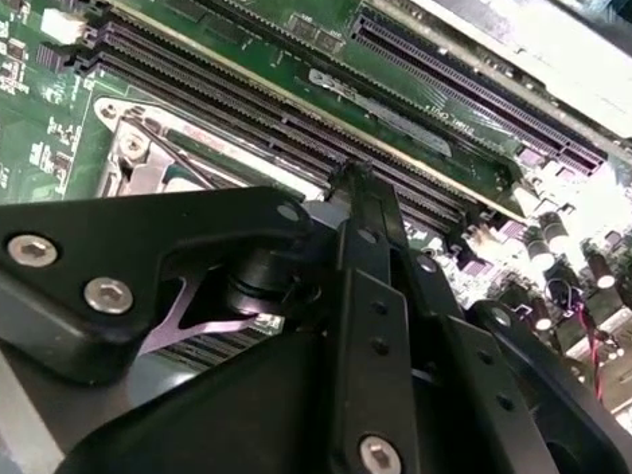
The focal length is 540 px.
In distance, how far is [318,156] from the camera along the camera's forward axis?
0.18 m

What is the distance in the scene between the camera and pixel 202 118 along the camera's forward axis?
179 mm

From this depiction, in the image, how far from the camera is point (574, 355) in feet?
0.69

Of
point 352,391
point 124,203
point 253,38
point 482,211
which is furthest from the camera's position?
point 482,211

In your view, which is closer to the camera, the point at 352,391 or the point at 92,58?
the point at 352,391

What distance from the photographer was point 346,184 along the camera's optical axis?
0.15 m

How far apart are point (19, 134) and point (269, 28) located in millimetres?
102

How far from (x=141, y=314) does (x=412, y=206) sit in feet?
0.43

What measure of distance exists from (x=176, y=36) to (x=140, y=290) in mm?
78

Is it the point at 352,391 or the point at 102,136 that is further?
the point at 102,136

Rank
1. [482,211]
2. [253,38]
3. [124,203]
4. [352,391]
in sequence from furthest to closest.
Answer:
[482,211] > [253,38] > [124,203] > [352,391]

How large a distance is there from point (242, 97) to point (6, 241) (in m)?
0.11

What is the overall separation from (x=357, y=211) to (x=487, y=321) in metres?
0.04

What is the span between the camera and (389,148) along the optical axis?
0.14 m

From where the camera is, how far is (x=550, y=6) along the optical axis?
3.35 inches

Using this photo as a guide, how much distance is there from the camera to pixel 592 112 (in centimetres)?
9.4

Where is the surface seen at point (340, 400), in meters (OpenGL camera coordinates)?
(0.003, -0.022, -0.070)

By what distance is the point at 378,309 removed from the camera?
9.5cm

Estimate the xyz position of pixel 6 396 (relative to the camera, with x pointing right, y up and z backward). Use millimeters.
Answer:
(-42, -22, -73)

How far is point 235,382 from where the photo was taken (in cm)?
7.5

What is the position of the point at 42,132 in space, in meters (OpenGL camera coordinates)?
(-0.098, 0.037, -0.190)

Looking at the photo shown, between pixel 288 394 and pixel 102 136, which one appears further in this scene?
pixel 102 136

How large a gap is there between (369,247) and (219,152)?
88 millimetres
